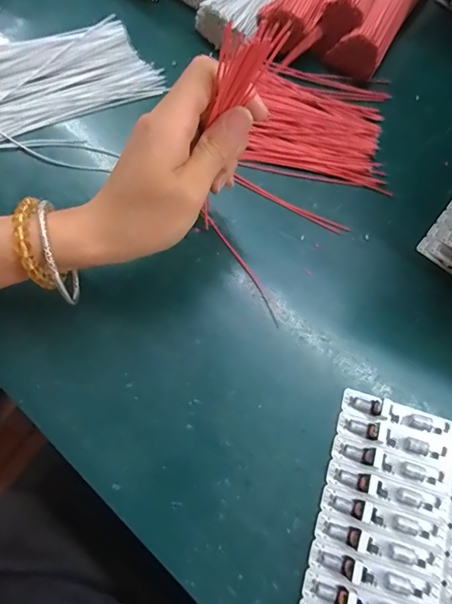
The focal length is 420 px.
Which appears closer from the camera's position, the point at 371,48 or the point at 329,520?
the point at 329,520

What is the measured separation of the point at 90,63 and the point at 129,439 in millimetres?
302

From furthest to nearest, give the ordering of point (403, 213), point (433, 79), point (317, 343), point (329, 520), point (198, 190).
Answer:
point (433, 79) > point (403, 213) > point (317, 343) > point (329, 520) > point (198, 190)

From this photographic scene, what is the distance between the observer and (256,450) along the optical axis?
0.851 ft

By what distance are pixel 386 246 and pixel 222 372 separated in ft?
0.502

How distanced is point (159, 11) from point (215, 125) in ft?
0.823

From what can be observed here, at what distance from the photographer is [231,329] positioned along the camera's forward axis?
0.286m

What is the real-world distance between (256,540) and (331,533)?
0.142 ft

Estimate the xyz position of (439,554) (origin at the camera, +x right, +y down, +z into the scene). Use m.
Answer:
(0.123, 0.145, 0.243)

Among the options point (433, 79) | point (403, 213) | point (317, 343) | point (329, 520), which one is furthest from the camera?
point (433, 79)

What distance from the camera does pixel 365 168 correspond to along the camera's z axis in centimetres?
32.6

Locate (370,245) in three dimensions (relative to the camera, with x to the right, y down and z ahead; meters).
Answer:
(0.107, -0.042, 0.307)

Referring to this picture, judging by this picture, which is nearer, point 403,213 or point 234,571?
point 234,571

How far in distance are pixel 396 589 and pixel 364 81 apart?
36.8cm

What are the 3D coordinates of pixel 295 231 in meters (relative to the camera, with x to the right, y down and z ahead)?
(0.052, -0.053, 0.311)

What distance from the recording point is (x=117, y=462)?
252 millimetres

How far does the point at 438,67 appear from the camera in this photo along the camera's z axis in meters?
0.373

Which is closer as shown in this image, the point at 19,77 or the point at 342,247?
the point at 342,247

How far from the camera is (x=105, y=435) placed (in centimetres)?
25.7

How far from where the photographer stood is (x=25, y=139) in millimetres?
331

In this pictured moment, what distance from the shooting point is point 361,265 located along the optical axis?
0.303 m

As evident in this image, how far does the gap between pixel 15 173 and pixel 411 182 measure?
31.1cm

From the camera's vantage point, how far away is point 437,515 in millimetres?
249
